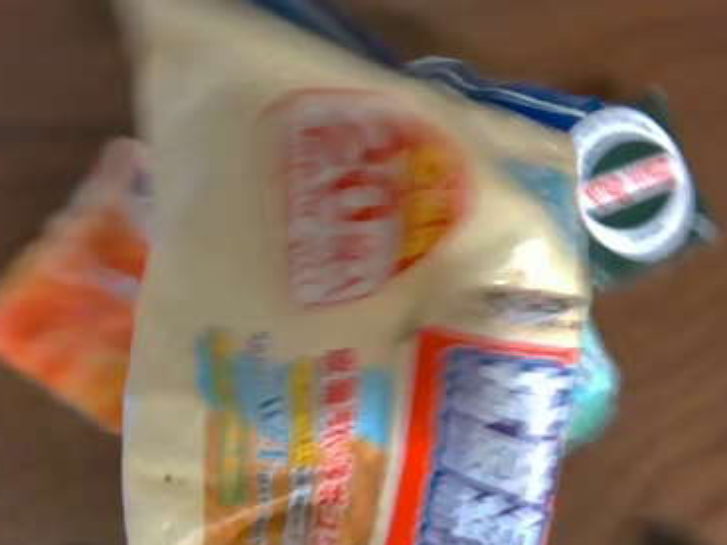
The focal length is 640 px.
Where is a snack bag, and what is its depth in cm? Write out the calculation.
Pixel: (362, 316)
Opposite edges: (132, 355), (580, 352)
Size in pixels = √((580 - 132)² + (355 - 352)²) = 448 px
Real size ≈ 9.7 cm
Distance = focal length × real size / size in pixels = 640 × 9.7 / 448 = 13.9 cm
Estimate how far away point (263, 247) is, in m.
0.133
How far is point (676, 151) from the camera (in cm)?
24.1
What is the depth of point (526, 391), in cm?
12.9
